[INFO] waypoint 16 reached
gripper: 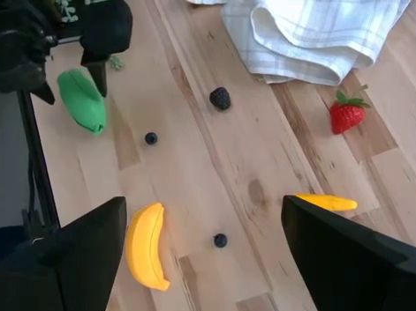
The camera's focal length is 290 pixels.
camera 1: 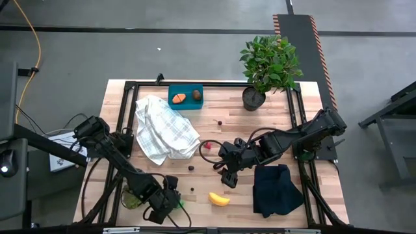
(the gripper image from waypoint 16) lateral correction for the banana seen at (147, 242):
4.8 centimetres to the left
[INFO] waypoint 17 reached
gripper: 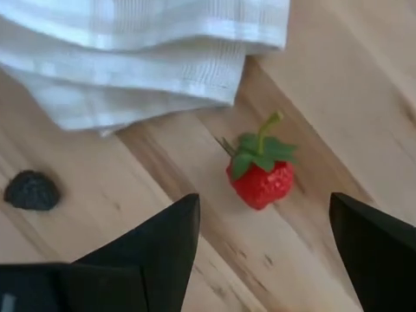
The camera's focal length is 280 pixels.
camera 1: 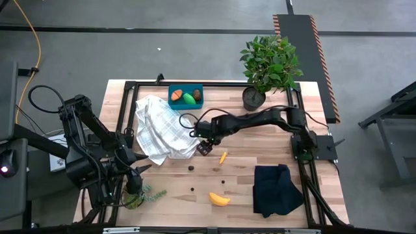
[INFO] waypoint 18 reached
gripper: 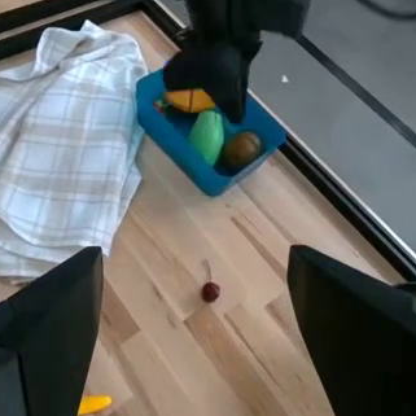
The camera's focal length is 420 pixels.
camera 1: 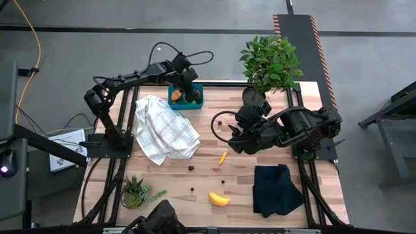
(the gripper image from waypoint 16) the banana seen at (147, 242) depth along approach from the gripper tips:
16.6 centimetres
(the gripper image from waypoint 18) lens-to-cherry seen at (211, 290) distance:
48.1 centimetres
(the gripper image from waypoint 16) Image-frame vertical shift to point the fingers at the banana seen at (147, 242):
down
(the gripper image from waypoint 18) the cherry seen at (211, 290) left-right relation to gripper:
right
